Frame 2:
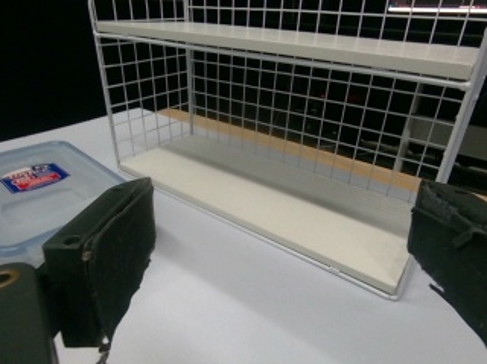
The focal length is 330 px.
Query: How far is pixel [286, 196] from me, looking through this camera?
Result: 41.5 centimetres
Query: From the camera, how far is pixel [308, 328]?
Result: 26.2 centimetres
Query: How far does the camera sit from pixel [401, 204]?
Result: 40.7 centimetres
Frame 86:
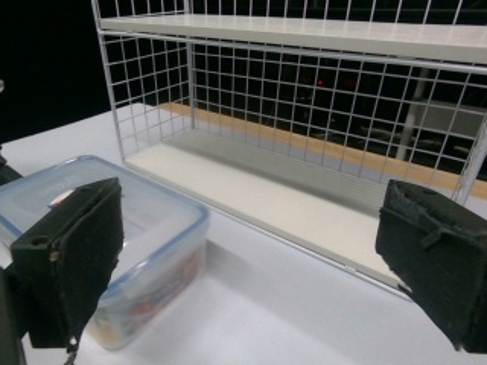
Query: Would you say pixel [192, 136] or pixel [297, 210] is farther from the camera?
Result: Pixel [192, 136]
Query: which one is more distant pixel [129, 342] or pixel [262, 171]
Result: Pixel [262, 171]
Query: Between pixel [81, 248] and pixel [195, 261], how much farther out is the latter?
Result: 20.9 centimetres
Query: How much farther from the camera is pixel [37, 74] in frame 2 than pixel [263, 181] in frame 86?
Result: 34.8 centimetres
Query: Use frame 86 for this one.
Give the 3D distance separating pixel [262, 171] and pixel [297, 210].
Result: 9.6 centimetres
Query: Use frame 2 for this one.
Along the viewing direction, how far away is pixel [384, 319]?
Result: 27.0 centimetres
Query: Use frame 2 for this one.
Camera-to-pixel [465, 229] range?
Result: 6.8 centimetres
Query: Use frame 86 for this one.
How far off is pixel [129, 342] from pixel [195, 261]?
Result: 7.9 centimetres
